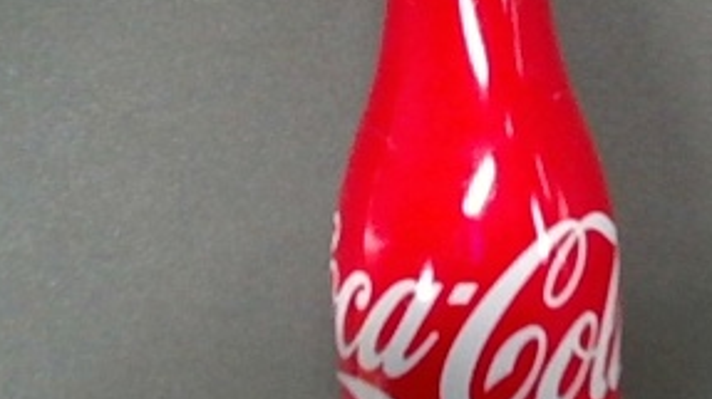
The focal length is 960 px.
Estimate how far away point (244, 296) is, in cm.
20.5
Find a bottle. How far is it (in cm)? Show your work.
Position in the image: (475, 266)
Opposite edges: (334, 273), (617, 258)
Size in the image = √((617 − 334)² + (273 − 258)²) = 283 px
Actual size ≈ 4.5 cm
Distance = focal length × actual size ÷ size in the image = 960 × 4.5 ÷ 283 = 15.3 cm
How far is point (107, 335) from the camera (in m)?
0.208
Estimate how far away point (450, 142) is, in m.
0.145
